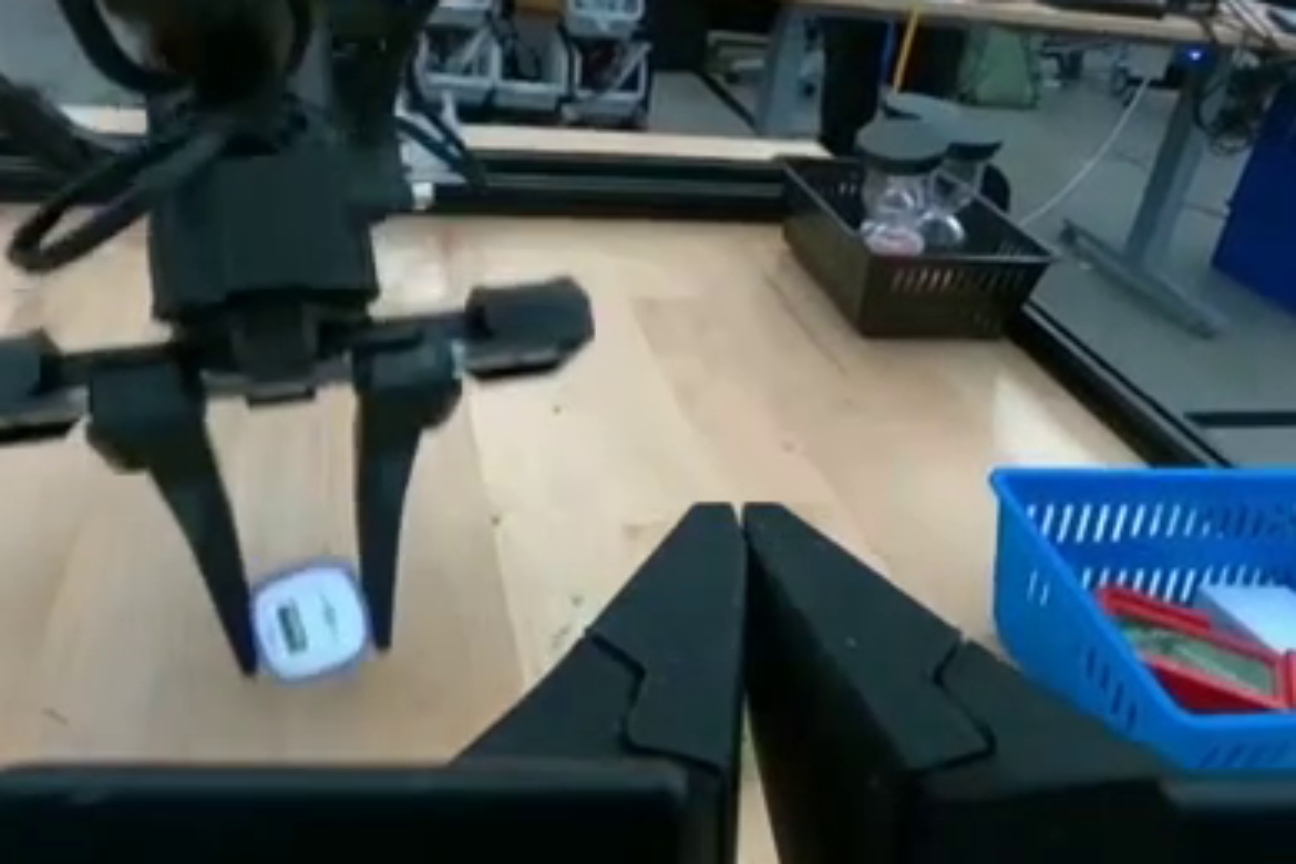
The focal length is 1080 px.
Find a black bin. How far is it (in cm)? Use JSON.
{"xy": [945, 294], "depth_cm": 56.3}
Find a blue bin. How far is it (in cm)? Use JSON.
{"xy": [1161, 533], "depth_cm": 37.4}
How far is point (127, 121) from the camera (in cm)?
69.5
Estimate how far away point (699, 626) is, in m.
0.076
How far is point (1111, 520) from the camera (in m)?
0.368
